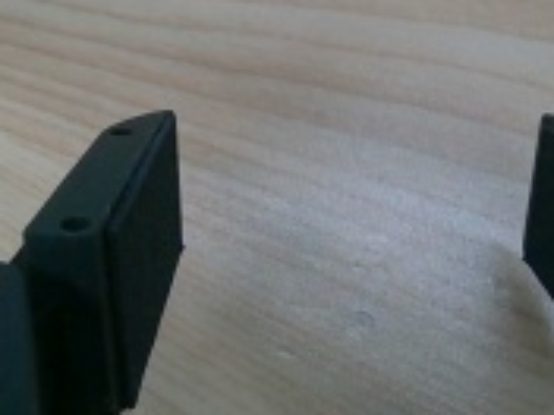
Q1. In this image, which is closer: the spot at (17, 199) or the spot at (476, 297)?
A1. the spot at (476, 297)

Q2. Length of the straight line joining the spot at (291, 328) and the spot at (190, 319)? (Unit: inches)
A2. about 0.7 in

Q3. depth from camera for the spot at (505, 136)
(Unit: inches)
A3. about 4.9 in

